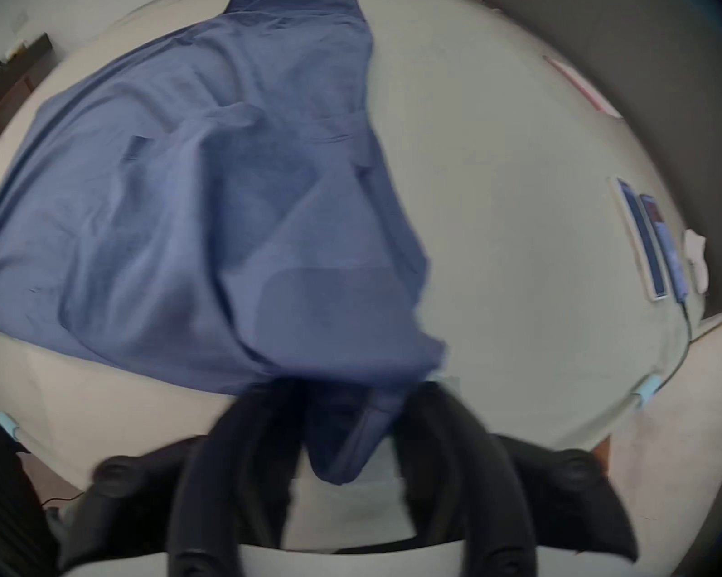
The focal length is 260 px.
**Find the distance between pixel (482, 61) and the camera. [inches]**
Around 9.5 in.

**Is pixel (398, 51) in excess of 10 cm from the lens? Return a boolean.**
true

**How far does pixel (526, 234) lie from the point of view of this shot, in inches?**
The camera is 6.4 in from pixel (526, 234).

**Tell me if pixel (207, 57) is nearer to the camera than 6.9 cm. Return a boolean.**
false

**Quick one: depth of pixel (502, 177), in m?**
0.172 m, roughly.

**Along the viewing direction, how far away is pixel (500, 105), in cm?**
It's 20.5 cm away.

